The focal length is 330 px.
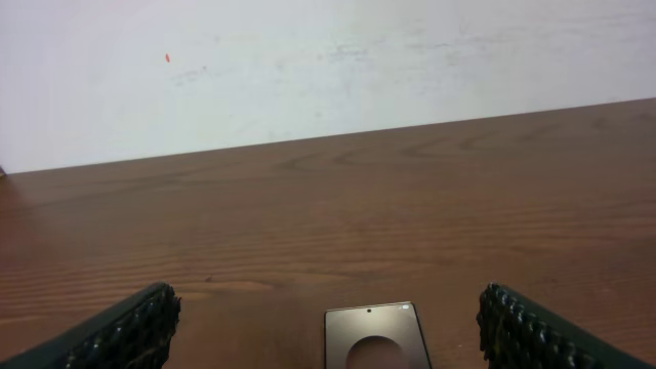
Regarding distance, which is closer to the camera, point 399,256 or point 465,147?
point 399,256

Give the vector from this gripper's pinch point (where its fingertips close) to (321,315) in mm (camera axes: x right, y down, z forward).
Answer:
(-7, 77, 189)

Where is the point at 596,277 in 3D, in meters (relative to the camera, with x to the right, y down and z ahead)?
(0.234, 0.081, 0.290)

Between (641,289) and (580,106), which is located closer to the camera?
(641,289)

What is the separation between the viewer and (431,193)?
1.387 feet

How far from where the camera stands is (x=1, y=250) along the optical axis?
0.399 m

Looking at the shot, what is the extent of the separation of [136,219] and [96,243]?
0.051 m

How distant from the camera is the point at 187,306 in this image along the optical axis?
30.3 cm

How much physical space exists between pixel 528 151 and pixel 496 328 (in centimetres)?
48.2

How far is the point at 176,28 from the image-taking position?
1.615ft

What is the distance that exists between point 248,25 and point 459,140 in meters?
0.376

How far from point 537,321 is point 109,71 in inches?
24.51

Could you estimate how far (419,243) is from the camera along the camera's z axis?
0.346 m

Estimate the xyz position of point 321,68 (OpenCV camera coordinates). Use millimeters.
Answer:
(-14, -189, 538)

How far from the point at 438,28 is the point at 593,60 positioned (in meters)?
0.296

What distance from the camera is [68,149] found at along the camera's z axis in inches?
22.26

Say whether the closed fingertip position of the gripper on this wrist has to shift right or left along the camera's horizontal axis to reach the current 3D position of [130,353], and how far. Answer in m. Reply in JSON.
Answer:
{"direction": "left", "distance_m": 0.047}

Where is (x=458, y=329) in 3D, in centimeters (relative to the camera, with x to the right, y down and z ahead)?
(10.1, 11.4, 26.1)

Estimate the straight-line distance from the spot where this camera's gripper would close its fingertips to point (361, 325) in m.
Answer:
0.186

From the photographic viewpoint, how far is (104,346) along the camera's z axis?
6.8 centimetres

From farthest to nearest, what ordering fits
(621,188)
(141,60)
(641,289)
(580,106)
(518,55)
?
(580,106), (518,55), (141,60), (621,188), (641,289)

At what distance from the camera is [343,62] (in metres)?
0.537

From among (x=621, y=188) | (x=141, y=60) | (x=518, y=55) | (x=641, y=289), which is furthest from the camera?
(x=518, y=55)

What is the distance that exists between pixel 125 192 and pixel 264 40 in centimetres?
31.2

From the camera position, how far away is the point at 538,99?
1.975ft

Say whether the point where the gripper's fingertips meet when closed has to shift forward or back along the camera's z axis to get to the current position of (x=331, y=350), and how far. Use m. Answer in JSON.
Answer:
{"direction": "forward", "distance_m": 0.155}
